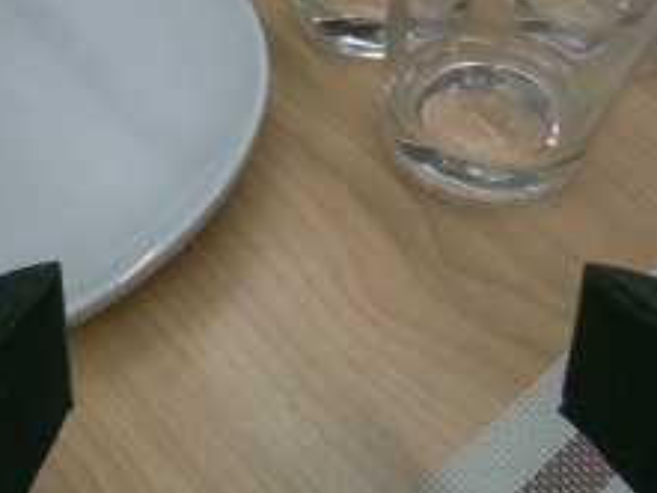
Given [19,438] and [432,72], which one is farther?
[432,72]

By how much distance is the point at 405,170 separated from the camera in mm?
202

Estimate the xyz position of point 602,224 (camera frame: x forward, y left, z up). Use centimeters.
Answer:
(19.4, -7.8, 0.6)

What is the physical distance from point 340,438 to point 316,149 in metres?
0.095

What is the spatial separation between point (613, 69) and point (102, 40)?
6.54 inches

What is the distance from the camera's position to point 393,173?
20.3 cm

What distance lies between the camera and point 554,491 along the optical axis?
0.148m

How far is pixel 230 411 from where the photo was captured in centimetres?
15.6

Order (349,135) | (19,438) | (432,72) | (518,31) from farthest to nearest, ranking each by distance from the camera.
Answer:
(349,135) → (432,72) → (518,31) → (19,438)

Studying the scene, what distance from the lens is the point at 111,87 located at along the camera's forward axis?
0.213 m

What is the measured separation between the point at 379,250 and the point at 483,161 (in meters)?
0.038

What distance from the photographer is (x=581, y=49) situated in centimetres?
14.8

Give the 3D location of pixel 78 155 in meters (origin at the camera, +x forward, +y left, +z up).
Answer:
(0.194, 0.078, 0.028)

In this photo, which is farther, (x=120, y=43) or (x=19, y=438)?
(x=120, y=43)

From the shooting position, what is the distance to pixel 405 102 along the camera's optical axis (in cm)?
18.3

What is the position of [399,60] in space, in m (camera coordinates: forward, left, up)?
(0.176, -0.019, 0.050)

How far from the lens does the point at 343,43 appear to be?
23.4 centimetres

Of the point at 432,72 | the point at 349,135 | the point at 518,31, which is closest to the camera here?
the point at 518,31

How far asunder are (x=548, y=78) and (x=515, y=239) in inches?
1.94

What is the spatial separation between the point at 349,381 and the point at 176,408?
43mm

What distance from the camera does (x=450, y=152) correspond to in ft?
0.612

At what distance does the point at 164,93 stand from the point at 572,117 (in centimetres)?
12.2

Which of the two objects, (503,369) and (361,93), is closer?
(503,369)
